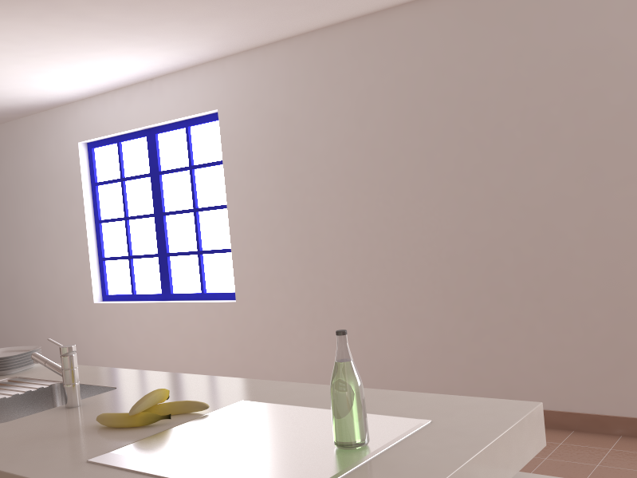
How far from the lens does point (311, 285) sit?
482 centimetres

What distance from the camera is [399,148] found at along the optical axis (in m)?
4.35

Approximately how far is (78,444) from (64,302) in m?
5.23

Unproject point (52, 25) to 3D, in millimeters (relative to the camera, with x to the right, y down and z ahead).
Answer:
(-1514, -1211, 3965)

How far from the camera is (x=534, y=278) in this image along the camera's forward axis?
12.9 feet

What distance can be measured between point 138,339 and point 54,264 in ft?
4.23

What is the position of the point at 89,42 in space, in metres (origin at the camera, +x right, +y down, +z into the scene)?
(-1.43, -1.23, 4.38)

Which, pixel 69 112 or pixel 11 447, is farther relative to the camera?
pixel 69 112

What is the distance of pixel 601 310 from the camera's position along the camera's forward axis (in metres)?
3.73

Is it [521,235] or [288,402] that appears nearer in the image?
[288,402]

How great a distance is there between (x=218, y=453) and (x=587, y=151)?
9.59 ft

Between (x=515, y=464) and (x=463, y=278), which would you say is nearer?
(x=515, y=464)

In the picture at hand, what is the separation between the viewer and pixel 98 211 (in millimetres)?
6267

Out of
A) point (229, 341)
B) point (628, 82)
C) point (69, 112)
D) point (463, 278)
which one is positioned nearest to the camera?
point (628, 82)

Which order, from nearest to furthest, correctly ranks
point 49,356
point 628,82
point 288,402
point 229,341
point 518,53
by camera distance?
point 288,402 → point 628,82 → point 518,53 → point 229,341 → point 49,356

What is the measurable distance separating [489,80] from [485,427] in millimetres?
2885

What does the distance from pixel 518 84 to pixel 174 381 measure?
2631 millimetres

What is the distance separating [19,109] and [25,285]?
173 centimetres

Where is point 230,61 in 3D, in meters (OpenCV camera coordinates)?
(-0.64, -1.28, 5.10)

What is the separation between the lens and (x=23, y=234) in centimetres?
681

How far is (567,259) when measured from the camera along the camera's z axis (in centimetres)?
382

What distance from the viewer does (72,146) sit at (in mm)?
6250

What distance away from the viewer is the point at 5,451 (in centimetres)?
159
